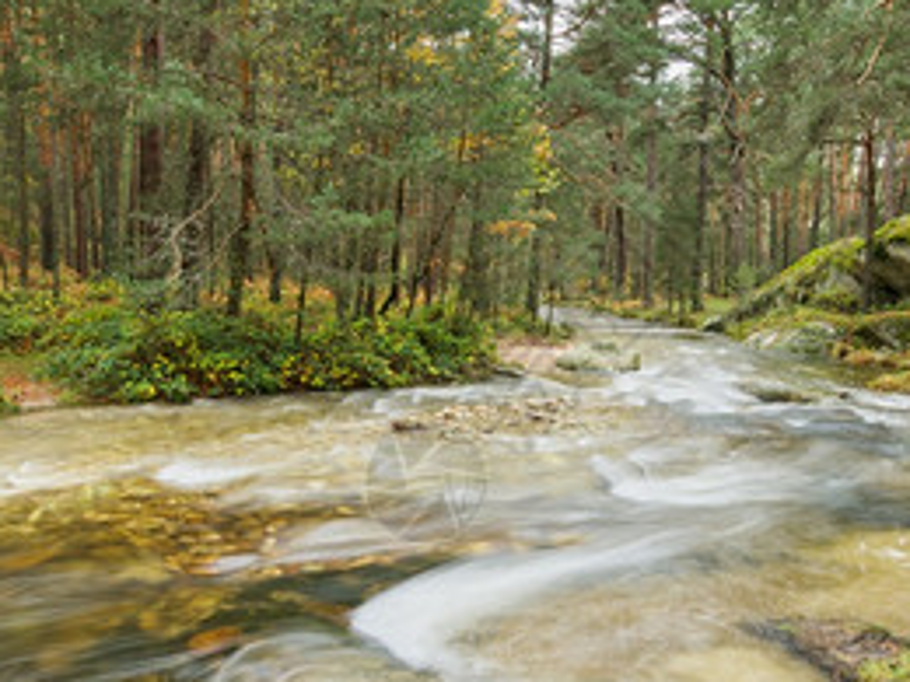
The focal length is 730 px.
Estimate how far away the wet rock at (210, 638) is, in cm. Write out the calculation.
Edges: (187, 647), (241, 632)
True size ≈ 32.3 cm
Size in pixels = sqrt((241 - 187)^2 + (647 - 632)^2) = 56 px
Distance = focal length * true size / size in pixels = 730 * 32.3 / 56 = 421.1 cm
